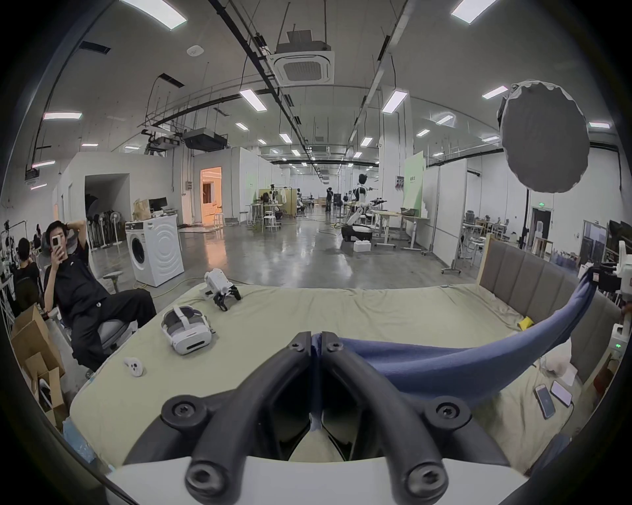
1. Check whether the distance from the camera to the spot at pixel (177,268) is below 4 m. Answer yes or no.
Yes
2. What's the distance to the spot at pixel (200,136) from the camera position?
4.66 m
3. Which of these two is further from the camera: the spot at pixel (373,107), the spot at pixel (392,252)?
The spot at pixel (373,107)
